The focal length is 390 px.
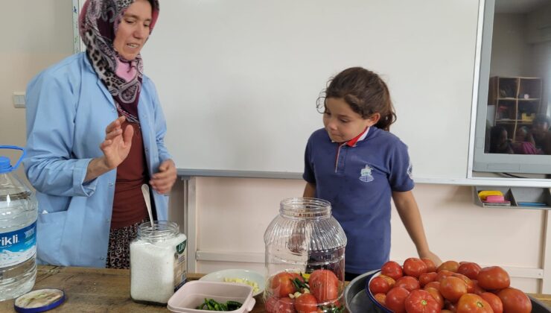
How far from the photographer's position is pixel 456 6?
1.83m

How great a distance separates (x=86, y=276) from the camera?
107 cm

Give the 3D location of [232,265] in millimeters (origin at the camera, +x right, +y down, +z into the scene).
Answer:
(-235, 599, 2137)

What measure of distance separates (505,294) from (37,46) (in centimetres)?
233

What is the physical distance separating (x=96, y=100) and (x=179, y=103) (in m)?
0.73

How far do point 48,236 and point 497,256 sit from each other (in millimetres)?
2067

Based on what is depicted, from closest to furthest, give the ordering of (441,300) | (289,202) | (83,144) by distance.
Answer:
(441,300) < (289,202) < (83,144)

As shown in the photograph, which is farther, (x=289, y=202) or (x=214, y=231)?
(x=214, y=231)

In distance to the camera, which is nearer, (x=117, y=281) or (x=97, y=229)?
(x=117, y=281)

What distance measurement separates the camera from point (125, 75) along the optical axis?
138 centimetres

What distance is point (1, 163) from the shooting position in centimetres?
91

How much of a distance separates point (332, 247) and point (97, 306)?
60cm

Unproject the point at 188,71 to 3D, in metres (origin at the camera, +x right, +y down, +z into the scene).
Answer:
(-0.44, -0.43, 1.97)

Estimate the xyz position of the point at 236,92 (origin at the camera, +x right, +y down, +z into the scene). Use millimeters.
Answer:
(-198, -326, 1971)

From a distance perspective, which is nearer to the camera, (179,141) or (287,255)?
(287,255)

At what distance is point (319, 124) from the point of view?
1972 millimetres

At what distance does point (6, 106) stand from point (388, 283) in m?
2.20

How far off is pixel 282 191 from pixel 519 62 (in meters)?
1.33

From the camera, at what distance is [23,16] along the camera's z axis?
2062 millimetres

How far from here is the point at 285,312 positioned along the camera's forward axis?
81cm

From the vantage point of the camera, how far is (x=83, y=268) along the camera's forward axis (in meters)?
1.13

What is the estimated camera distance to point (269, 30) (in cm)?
192

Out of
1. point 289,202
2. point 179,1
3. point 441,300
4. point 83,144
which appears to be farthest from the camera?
point 179,1
